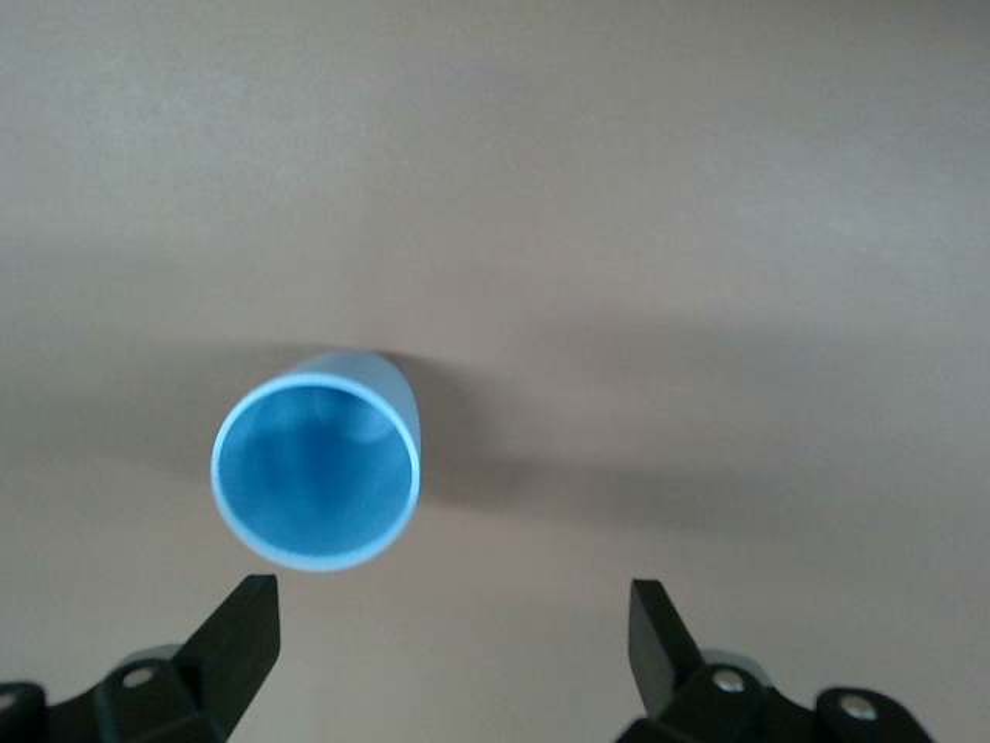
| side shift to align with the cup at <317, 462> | Left 7.9 centimetres |
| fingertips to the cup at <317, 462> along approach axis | 13.9 centimetres |
